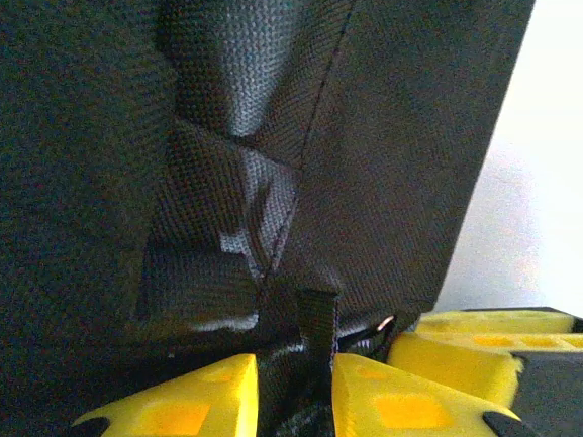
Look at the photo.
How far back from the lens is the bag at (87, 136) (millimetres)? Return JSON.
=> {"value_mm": 57}
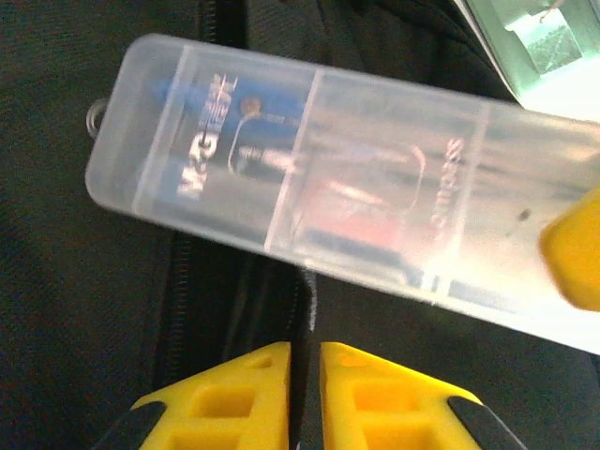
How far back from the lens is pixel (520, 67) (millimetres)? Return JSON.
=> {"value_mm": 338}
